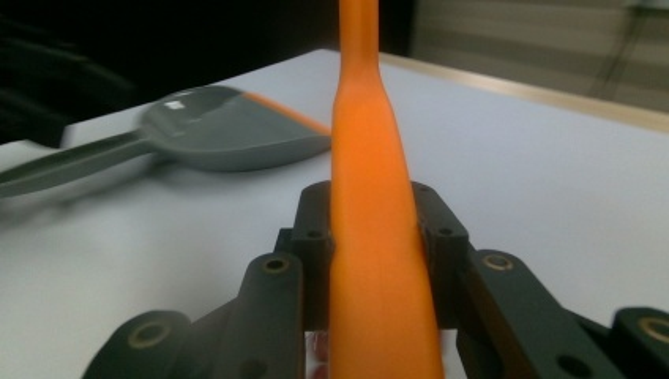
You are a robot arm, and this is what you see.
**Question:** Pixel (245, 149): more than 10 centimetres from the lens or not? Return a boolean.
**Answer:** True

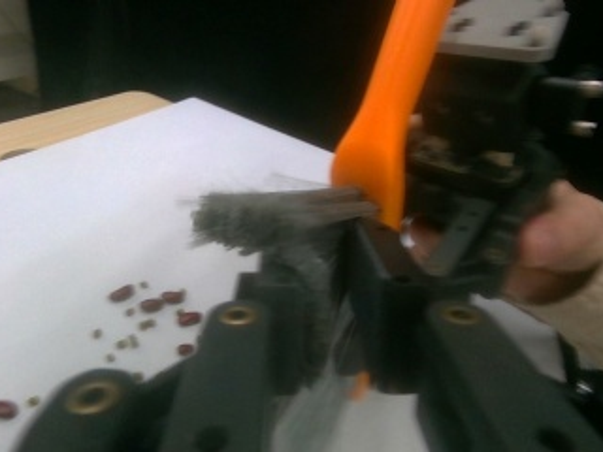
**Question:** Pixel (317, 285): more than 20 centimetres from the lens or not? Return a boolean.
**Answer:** False

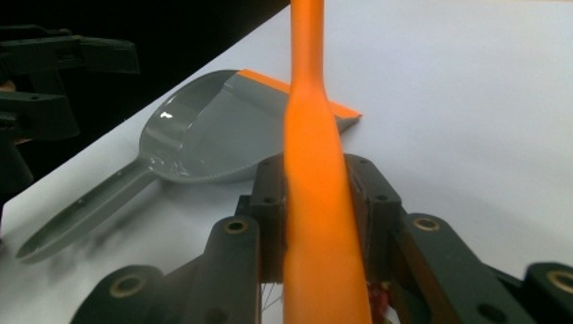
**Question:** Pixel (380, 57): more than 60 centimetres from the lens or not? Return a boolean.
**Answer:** False

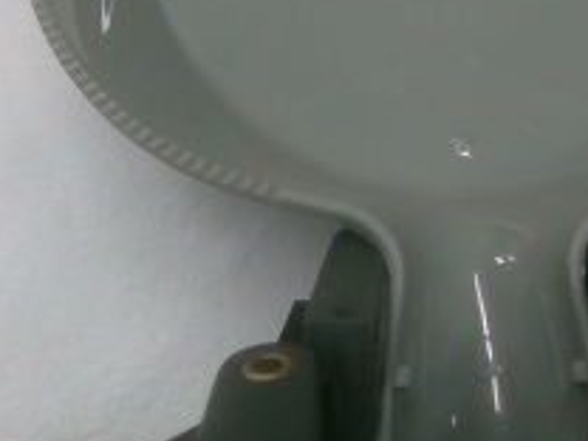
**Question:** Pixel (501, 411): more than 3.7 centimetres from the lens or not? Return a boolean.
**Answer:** True

